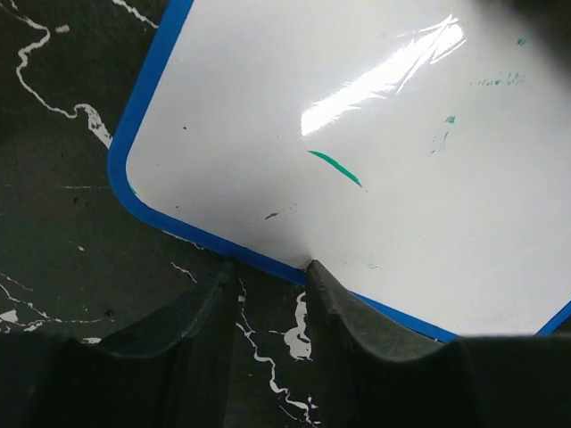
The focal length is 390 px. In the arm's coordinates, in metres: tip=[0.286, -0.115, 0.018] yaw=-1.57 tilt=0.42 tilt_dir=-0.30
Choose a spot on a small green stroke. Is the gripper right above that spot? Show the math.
Small green stroke: pixel (323, 156)
Spot straight below the gripper: (269, 261)
Offset right in the picture: about 0.018 m
Offset up in the picture: about 0.042 m
Picture right, in the arm's axes = (cos(yaw), sin(yaw)) = (cos(-1.57), sin(-1.57)) = (0.001, -1.000)
Picture up, in the arm's axes = (-sin(yaw), cos(yaw)) = (1.000, 0.001)
Move = offset right * picture right + offset up * picture up = 0.018 * (0.001, -1.000) + 0.042 * (1.000, 0.001) = (0.042, -0.018) m
Goal = tip + move = (0.286, -0.115) + (0.042, -0.018) = (0.328, -0.133) m
Distance to move = sqrt(0.042^2 + (-0.018)^2) = 0.046 m
Lined up (within 0.02 m)? 0.046 >= 0.02, so no
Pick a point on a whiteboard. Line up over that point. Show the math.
Whiteboard: pixel (370, 135)
Spot straight below the gripper: (269, 261)
Offset right in the picture: about 0.034 m
Offset up in the picture: about 0.049 m
Picture right, in the arm's axes = (cos(yaw), sin(yaw)) = (cos(-1.57), sin(-1.57)) = (0.001, -1.000)
Picture up, in the arm's axes = (-sin(yaw), cos(yaw)) = (1.000, 0.001)
Move = offset right * picture right + offset up * picture up = 0.034 * (0.001, -1.000) + 0.049 * (1.000, 0.001) = (0.049, -0.034) m
Goal = tip + move = (0.286, -0.115) + (0.049, -0.034) = (0.335, -0.149) m
Distance to move = sqrt(0.049^2 + (-0.034)^2) = 0.060 m
Lined up before the move (within 0.02 m)? 0.060 >= 0.02, so no
